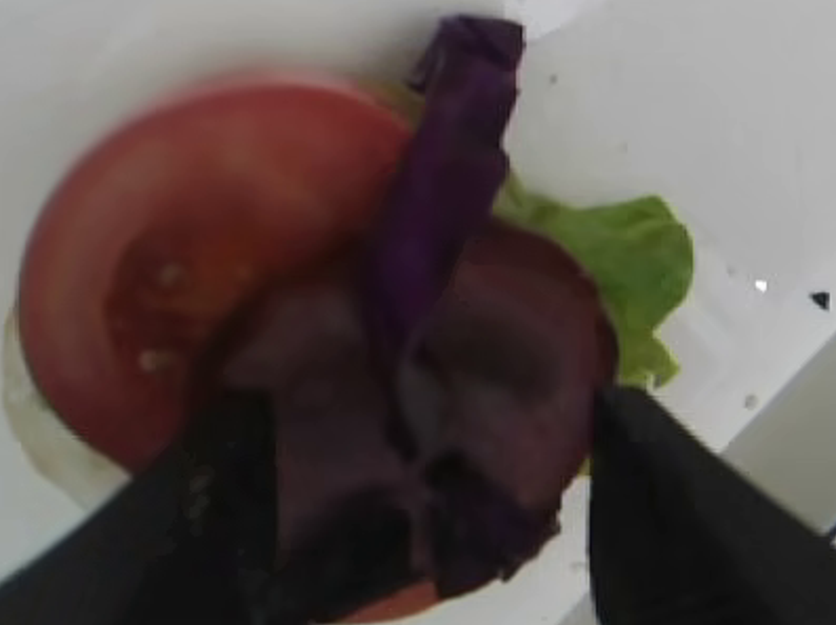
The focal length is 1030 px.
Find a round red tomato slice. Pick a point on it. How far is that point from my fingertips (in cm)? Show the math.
Where the fingertips would meet: at (436, 462), depth: about 12.1 cm
Round red tomato slice: at (241, 184), depth: about 13.0 cm
Ahead = object depth - fingertip depth = 13.0 - 12.1 = 0.9 cm
Right of the fingertips: about -2.5 cm
Down from the fingertips: about -3.3 cm
Total distance = sqrt(ahead^2 + right^2 + down^2) = sqrt(0.9^2 + (-2.5)^2 + (-3.3)^2) = 4.2 cm
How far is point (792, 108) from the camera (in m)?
0.18
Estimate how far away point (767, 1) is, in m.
0.17
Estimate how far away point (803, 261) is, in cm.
19.3
